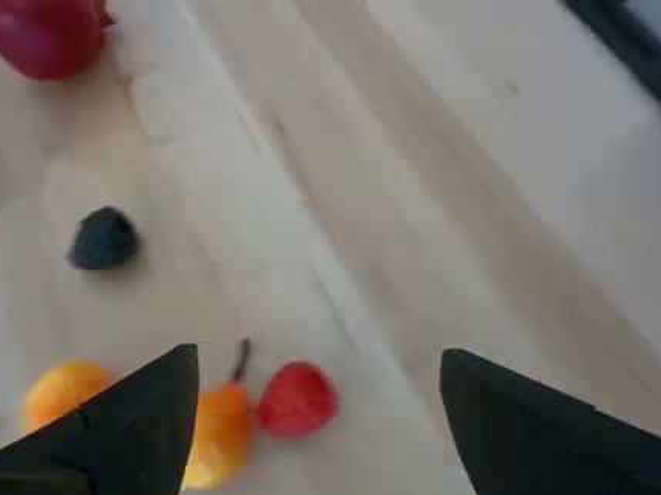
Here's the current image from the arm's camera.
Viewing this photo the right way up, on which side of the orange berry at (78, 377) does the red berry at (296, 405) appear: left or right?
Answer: right
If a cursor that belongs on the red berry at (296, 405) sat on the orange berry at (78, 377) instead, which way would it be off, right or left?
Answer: left
